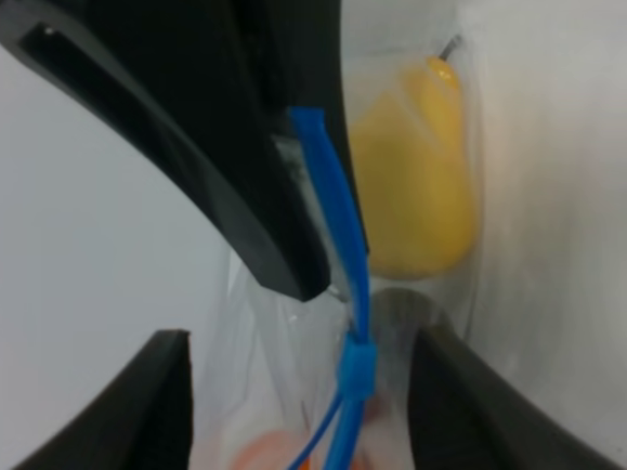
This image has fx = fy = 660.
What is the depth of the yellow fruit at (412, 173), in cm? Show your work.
Physical size ≈ 7.2 cm
Edge pixels: (399, 74), (426, 275)
Size in pixels = √((426 - 399)² + (275 - 74)²) = 203 px
Distance = focal length × physical size / size in pixels = 660 × 7.2 / 203 = 23.4 cm
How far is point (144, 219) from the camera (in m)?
0.373
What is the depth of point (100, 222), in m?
0.385
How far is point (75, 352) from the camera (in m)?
0.385
